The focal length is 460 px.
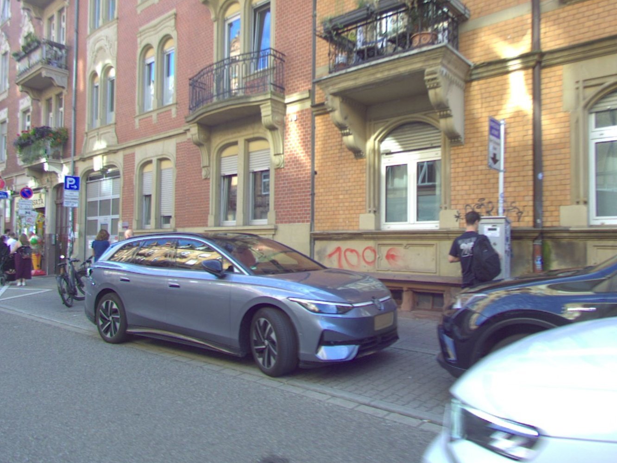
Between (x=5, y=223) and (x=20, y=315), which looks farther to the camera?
(x=5, y=223)

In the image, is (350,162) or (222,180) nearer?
(350,162)

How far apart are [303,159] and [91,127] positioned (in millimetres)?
10927

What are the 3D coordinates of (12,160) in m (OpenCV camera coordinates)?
(-14.30, -3.32, 22.15)

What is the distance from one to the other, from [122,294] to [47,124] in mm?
17056

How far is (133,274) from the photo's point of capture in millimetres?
6231

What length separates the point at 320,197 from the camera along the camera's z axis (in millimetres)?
9666

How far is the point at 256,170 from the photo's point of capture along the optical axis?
36.7 ft

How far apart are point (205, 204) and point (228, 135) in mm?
1863

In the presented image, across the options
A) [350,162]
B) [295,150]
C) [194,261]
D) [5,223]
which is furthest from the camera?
[5,223]

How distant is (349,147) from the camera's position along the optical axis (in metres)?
8.82

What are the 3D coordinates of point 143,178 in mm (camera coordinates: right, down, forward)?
(-5298, -1659, 14746)

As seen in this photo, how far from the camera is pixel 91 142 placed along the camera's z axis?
16.8 metres

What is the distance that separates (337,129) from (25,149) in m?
16.3

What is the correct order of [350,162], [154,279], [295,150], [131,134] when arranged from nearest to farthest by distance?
1. [154,279]
2. [350,162]
3. [295,150]
4. [131,134]

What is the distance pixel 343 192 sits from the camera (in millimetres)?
9286

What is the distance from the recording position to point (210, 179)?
39.4ft

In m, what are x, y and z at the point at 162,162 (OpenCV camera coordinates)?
(-4.45, -2.03, 14.01)

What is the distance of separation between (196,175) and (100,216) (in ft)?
20.3

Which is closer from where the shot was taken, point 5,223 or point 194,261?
point 194,261

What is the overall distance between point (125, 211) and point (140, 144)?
2.20 m

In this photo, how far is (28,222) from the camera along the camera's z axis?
18.6m

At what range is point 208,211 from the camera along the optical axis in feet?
39.6
